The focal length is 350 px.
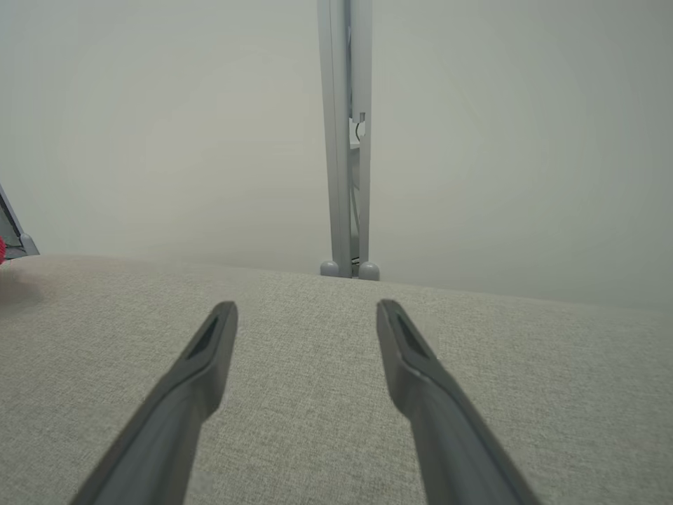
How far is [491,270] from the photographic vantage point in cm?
61.0

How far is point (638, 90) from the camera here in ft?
1.493

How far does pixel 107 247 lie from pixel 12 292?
0.559 metres

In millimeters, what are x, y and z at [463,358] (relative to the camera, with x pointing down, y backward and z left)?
(76, -250, -89)

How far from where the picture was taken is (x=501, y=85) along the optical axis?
497 millimetres

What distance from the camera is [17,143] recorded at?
799 millimetres

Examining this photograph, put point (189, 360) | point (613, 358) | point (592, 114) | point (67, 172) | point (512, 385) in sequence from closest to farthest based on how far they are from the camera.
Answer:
point (189, 360) < point (512, 385) < point (613, 358) < point (592, 114) < point (67, 172)

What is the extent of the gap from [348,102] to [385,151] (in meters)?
0.096

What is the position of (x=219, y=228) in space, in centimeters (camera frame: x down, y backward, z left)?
(-5.2, -73.4, 25.5)

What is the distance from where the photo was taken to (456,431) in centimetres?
6.4

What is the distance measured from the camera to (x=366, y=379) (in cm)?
22.8

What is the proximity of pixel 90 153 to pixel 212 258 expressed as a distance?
36.5cm

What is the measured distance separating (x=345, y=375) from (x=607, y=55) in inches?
19.73

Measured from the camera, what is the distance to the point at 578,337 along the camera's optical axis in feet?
0.916

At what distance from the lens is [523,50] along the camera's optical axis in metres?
0.475

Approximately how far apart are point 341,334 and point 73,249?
1001mm

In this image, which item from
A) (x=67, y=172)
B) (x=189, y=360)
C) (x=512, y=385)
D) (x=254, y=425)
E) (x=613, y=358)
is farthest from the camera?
(x=67, y=172)

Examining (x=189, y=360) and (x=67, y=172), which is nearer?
(x=189, y=360)

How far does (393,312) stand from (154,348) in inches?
9.32

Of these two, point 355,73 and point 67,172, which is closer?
point 355,73

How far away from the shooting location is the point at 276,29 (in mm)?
537

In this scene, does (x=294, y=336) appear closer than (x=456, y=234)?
Yes

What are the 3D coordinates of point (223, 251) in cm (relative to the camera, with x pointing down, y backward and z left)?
(-0.2, -75.7, 25.5)
